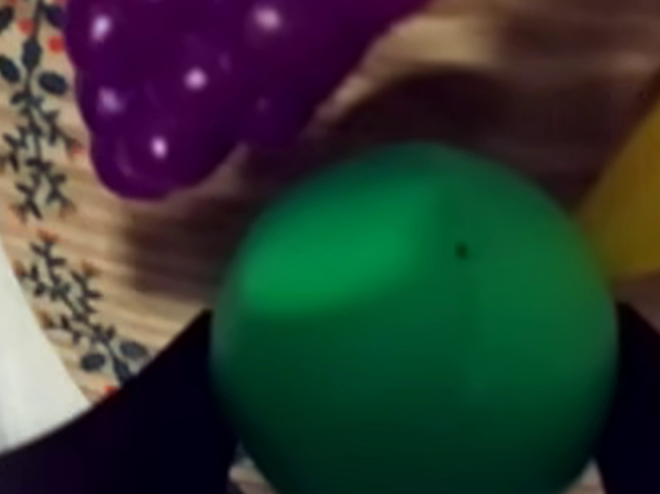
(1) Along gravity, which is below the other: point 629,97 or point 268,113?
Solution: Point 629,97
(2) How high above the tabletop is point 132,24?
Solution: 0.038 m
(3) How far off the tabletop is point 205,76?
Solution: 0.037 m
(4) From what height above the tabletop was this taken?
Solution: 0.136 m
